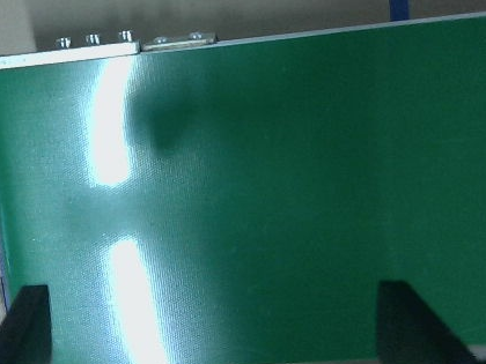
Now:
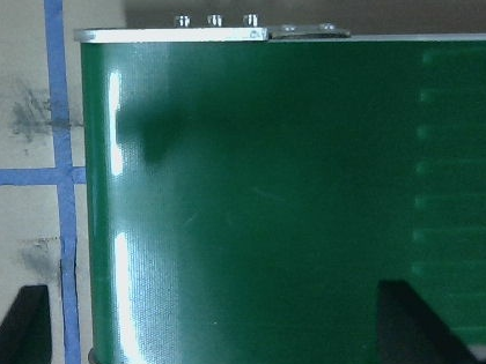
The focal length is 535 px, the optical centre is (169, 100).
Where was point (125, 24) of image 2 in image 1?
[31, 49]
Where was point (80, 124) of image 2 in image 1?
hidden
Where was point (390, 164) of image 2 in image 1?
[268, 158]
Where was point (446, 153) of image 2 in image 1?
[318, 142]
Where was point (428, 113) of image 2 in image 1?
[297, 107]
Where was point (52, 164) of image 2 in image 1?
out of view
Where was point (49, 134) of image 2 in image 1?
out of view
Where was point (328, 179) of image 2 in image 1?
[212, 177]
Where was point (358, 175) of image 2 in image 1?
[239, 170]
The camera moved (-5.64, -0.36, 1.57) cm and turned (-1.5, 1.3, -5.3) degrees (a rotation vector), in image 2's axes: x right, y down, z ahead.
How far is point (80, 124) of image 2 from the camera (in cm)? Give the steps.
Match in image 1: hidden, so can't triangulate
Depth: about 30.0 cm
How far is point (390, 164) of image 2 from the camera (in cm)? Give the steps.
Match in image 1: (268, 158)
Lens distortion: small
Corrected for the turn = (268, 158) rotated by (1.5, -1.3, 5.3) degrees = (250, 152)
Parallax in x = 250 - 390 = -140 px
Pixels from centre = 250 - 169 = 81 px
Depth = (focal length * move right - pixels from centre * move ahead) / parallax = (535 * (-5.64) - 81 * 1.57) / (-140) = (-3017.4 - 127.17) / (-140) = -3144.57 / (-140) = 22.5 cm
